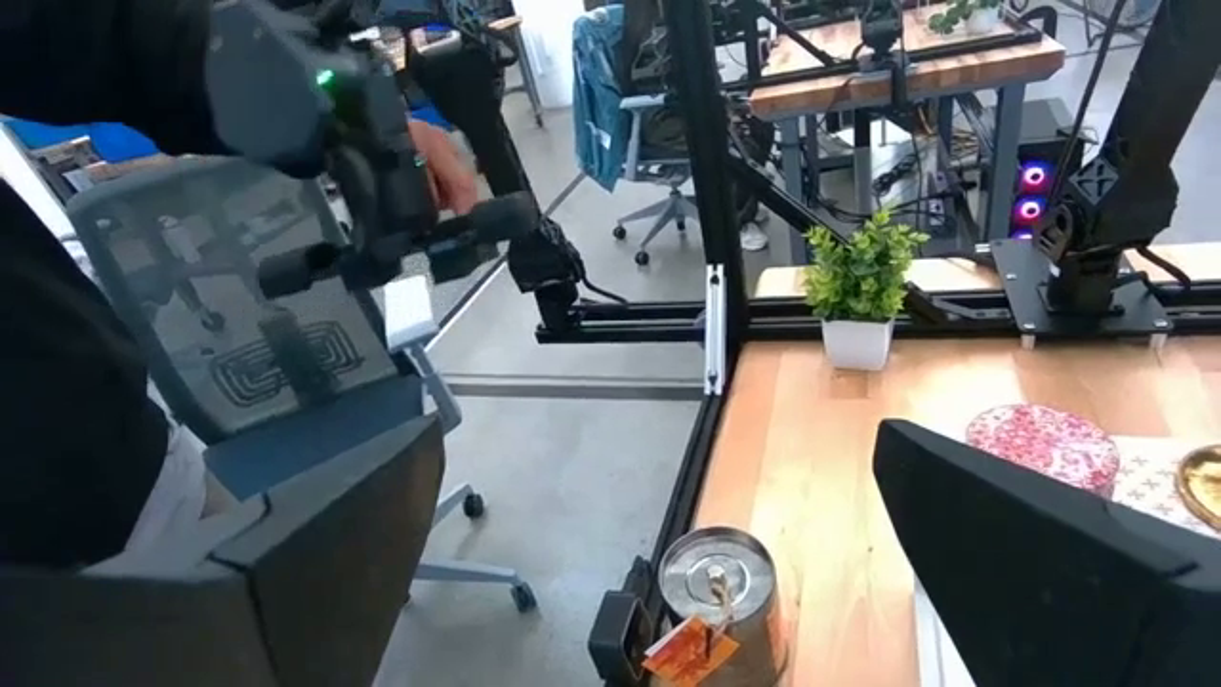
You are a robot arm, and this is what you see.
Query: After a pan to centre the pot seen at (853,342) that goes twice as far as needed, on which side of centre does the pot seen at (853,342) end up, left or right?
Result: Left.
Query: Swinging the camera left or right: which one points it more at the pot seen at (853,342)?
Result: Right.
